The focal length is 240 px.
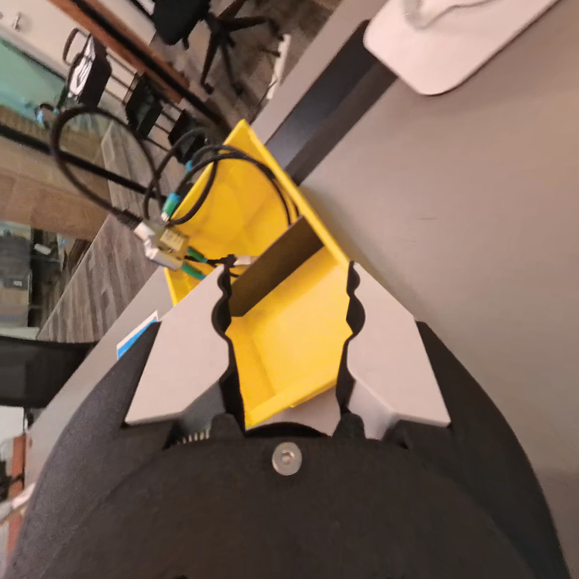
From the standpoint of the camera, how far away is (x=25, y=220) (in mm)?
2402

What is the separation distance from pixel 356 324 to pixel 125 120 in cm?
382.4

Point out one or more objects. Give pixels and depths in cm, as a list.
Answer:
- small silver switch (163, 247): 28.8 cm
- yellow bin (291, 338): 32.8 cm

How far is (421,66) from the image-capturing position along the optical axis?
272 mm

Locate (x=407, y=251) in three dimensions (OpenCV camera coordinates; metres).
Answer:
(0.126, -0.041, 0.260)

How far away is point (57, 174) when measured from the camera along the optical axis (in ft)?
7.963

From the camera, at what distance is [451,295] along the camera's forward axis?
0.762ft

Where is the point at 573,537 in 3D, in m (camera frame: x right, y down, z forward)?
(0.201, 0.176, 0.172)

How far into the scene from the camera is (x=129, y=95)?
2.744 meters

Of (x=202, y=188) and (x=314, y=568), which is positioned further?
(x=202, y=188)

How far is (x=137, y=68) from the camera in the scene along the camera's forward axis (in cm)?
185.0

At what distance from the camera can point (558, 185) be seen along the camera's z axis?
19.9 centimetres

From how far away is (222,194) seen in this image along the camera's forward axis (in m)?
0.347

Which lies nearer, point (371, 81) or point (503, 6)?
point (503, 6)

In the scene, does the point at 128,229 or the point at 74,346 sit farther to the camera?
the point at 128,229

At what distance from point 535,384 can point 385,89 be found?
346 mm

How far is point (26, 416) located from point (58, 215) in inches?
122.50

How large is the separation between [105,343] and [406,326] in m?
0.870
